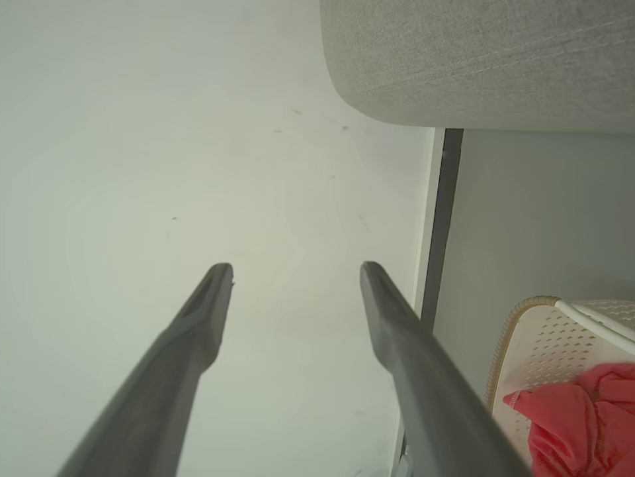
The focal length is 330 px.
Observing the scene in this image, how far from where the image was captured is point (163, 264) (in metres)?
0.631

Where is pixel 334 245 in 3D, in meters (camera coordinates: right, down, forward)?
(0.037, 0.015, 0.677)

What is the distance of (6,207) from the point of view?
546 millimetres

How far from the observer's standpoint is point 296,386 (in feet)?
2.591

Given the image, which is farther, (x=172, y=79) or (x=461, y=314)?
(x=461, y=314)

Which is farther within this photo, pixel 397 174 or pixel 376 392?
pixel 376 392

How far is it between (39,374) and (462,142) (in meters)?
1.036

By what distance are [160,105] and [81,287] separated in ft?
1.270

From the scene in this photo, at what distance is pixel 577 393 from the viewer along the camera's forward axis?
0.399 metres

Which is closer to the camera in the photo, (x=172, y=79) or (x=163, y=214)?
(x=172, y=79)

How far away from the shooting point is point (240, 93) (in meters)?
0.556

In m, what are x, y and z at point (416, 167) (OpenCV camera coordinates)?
(0.195, -0.137, 0.649)

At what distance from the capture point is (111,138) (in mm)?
543

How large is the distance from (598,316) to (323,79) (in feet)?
1.678

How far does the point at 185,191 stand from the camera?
1.947 feet

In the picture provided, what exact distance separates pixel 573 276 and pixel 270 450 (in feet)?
2.741

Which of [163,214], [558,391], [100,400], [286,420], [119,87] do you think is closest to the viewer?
[558,391]

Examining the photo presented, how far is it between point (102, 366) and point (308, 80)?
73.4cm

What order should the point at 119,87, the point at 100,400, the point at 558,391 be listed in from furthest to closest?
the point at 100,400 > the point at 119,87 > the point at 558,391

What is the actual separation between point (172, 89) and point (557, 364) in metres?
0.699

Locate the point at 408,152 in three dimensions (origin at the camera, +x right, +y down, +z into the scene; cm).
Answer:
(17.6, -16.4, 63.7)

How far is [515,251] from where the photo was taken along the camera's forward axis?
55.2 centimetres

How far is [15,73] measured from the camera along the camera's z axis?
48.5 centimetres
